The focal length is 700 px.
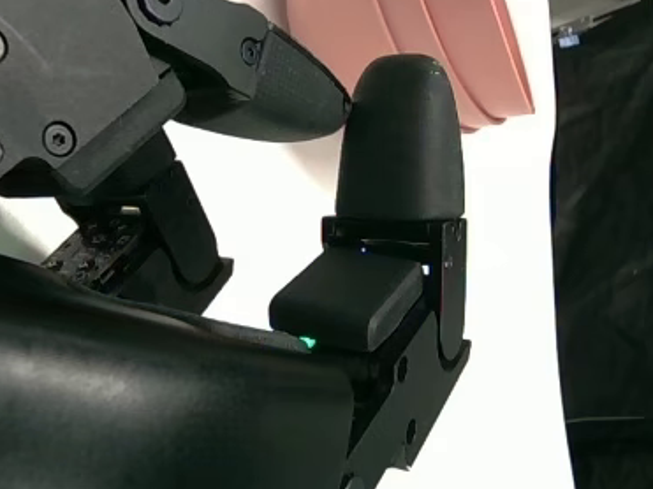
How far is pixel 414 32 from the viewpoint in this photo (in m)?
0.264

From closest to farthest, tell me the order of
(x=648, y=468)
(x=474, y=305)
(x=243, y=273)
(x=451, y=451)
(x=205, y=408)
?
(x=205, y=408)
(x=243, y=273)
(x=451, y=451)
(x=474, y=305)
(x=648, y=468)

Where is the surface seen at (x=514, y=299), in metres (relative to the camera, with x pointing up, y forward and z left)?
(-0.040, 0.498, -0.136)

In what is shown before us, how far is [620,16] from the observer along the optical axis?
3.346 ft

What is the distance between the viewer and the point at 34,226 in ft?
0.618

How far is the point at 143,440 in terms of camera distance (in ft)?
0.216

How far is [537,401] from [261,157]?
313 mm

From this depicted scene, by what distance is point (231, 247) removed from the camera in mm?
252

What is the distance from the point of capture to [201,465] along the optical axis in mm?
70

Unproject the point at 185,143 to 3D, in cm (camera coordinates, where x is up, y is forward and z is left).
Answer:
(3.6, 24.5, 4.9)

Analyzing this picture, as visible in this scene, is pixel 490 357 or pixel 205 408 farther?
pixel 490 357

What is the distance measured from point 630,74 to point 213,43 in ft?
3.253

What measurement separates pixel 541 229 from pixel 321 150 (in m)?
0.341

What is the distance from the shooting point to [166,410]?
6.8 cm

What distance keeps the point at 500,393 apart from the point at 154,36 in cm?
39.1

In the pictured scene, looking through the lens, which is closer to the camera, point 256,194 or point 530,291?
point 256,194

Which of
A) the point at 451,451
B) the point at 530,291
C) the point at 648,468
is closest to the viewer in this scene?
the point at 451,451

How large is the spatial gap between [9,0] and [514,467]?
1.377 feet

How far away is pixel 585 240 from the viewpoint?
34.04 inches

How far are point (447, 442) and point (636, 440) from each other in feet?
1.693

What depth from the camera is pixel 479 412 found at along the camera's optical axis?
0.400 m

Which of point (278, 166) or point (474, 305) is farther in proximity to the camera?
point (474, 305)

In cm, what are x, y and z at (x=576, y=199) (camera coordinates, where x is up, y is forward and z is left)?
(5.9, 89.4, -32.9)
